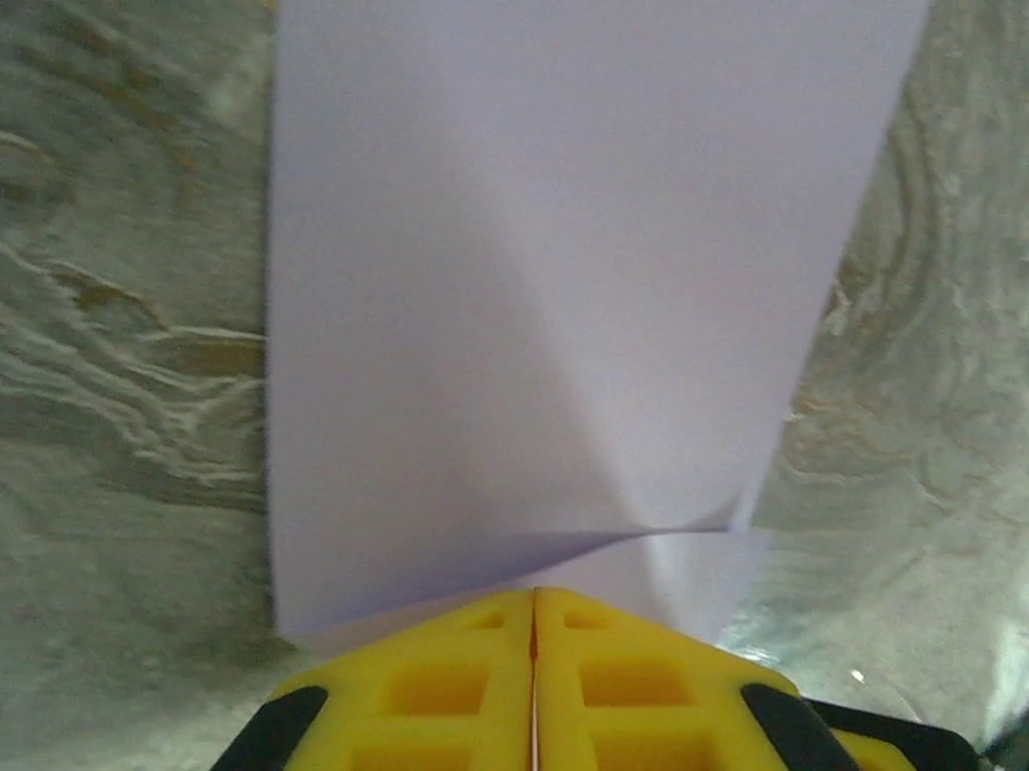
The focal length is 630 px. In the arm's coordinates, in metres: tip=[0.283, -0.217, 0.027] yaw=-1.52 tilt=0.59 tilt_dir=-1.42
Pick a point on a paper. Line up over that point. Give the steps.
Paper: at (563, 217)
Spot straight below the gripper: (487, 576)
Gap right in the picture ≈ 0.013 m
Gap up in the picture ≈ 0.056 m
Picture right, in the arm's axes = (cos(yaw), sin(yaw)) = (cos(-1.52), sin(-1.52)) = (0.051, -0.999)
Picture up, in the arm's axes = (-sin(yaw), cos(yaw)) = (0.999, 0.051)
Move = gap right · picture right + gap up · picture up = 0.013 · (0.051, -0.999) + 0.056 · (0.999, 0.051) = (0.057, -0.010) m
Goal = tip + move = (0.283, -0.217) + (0.057, -0.010) = (0.340, -0.227) m
Length of the move = √(0.057² + (-0.010)²) = 0.058 m
Lined up to begin with (within 0.02 m)? 0.058 ≥ 0.02, so no
